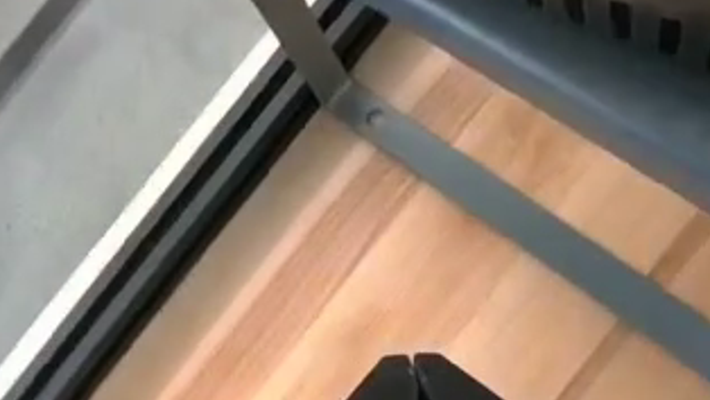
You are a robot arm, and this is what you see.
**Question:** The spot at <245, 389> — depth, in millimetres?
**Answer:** Estimated at 260 millimetres.

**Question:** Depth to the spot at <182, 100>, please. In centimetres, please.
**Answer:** About 136.2 centimetres from the camera.

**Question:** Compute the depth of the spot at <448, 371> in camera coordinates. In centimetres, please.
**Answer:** Roughly 9.9 centimetres from the viewpoint.

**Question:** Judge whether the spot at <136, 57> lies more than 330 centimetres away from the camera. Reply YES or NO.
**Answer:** NO

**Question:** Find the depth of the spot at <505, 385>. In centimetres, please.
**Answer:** Around 23.5 centimetres.

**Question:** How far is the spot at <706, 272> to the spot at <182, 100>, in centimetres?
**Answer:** Best guess: 122.8 centimetres.

